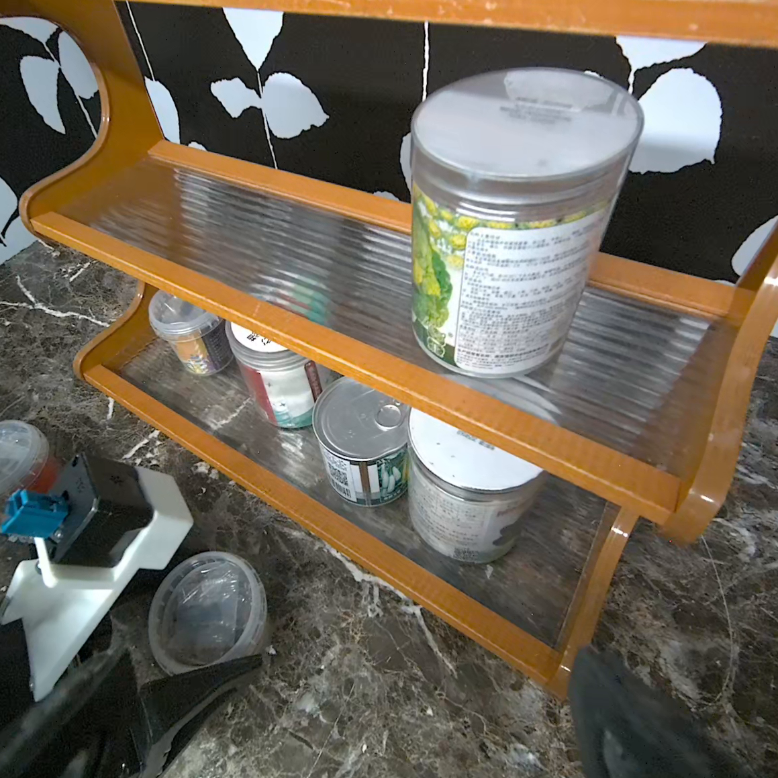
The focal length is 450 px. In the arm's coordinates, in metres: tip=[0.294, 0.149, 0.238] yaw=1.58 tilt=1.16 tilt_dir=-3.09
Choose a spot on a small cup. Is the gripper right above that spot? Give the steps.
Small cup: pixel (192, 328)
Where the gripper would land: (385, 767)
Gap right in the picture ≈ -0.152 m
Gap up in the picture ≈ 0.286 m
Picture right, in the arm's axes = (cos(yaw), sin(yaw)) = (cos(1.58), sin(1.58)) = (-0.009, 1.000)
Picture up, in the arm's axes = (-sin(yaw), cos(yaw)) = (-1.000, -0.009)
Move = gap right * picture right + gap up * picture up = -0.152 * (-0.009, 1.000) + 0.286 * (-1.000, -0.009) = (-0.285, -0.155) m
Target = tip + move = (0.294, 0.149) + (-0.285, -0.155) = (0.009, -0.006) m
Length of the move = sqrt((-0.285)^2 + (-0.155)^2) = 0.324 m
Lined up (within 0.02 m)? 0.324 >= 0.02, so no
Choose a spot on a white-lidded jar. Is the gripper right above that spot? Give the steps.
White-lidded jar: pixel (523, 141)
Where the gripper would land: (385, 767)
Gap right in the picture ≈ 0.067 m
Gap up in the picture ≈ 0.154 m
Picture right, in the arm's axes = (cos(yaw), sin(yaw)) = (cos(1.58), sin(1.58)) = (-0.009, 1.000)
Picture up, in the arm's axes = (-sin(yaw), cos(yaw)) = (-1.000, -0.009)
Move = gap right * picture right + gap up * picture up = 0.067 * (-0.009, 1.000) + 0.154 * (-1.000, -0.009) = (-0.155, 0.066) m
Target = tip + move = (0.294, 0.149) + (-0.155, 0.066) = (0.139, 0.215) m
Length of the move = sqrt((-0.155)^2 + 0.066^2) = 0.168 m
Lined up (within 0.02 m)? 0.168 >= 0.02, so no
